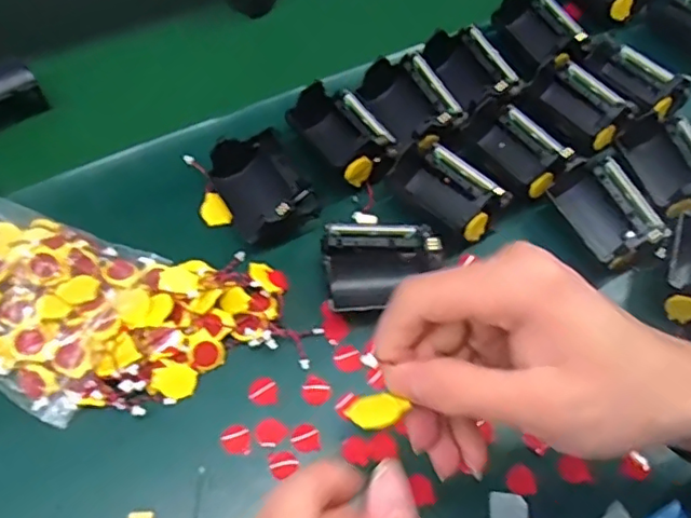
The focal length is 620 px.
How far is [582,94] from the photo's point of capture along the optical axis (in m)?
0.471

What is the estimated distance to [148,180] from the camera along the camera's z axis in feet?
1.395

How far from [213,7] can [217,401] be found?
0.331 meters

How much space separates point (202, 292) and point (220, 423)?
0.258 feet

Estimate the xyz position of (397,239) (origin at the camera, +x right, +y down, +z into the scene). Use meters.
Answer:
(0.033, -0.013, 0.394)

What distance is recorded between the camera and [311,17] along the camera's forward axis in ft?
2.002

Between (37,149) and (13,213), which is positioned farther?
(37,149)

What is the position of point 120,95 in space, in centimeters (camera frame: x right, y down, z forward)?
(-17.6, -12.8, 48.4)

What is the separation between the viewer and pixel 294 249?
1.365 ft

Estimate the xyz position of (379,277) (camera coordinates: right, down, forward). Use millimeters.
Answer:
(22, 12, 395)

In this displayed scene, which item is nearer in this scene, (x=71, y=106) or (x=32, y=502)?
(x=32, y=502)

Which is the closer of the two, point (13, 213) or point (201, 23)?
point (13, 213)

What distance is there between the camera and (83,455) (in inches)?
13.82

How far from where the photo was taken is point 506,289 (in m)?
0.229

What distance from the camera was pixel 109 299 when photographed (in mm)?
366

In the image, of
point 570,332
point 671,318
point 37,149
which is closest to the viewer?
point 570,332

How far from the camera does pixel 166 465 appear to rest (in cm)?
34.5

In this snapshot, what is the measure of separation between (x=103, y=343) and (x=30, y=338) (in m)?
0.037

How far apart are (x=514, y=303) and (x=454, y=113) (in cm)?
23.9

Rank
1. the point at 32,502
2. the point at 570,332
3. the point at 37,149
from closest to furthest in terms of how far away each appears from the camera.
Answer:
the point at 570,332 → the point at 32,502 → the point at 37,149

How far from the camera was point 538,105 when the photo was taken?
448mm

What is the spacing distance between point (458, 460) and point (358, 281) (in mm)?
147

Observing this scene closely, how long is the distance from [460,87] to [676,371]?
0.977ft
